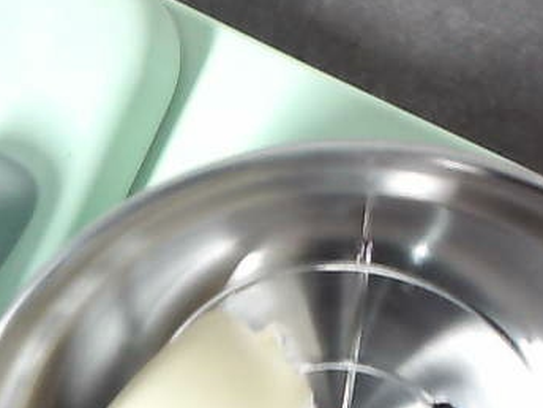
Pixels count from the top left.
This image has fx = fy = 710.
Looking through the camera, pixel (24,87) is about 17.6 cm away.
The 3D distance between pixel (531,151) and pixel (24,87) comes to 17.0 cm.
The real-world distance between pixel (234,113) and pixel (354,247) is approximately 6.2 cm.
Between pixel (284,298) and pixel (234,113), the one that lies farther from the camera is pixel (234,113).
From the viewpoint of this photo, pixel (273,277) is 17.0 cm away.
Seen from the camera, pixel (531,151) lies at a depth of 25.5 cm.
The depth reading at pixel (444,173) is 12.7 cm.
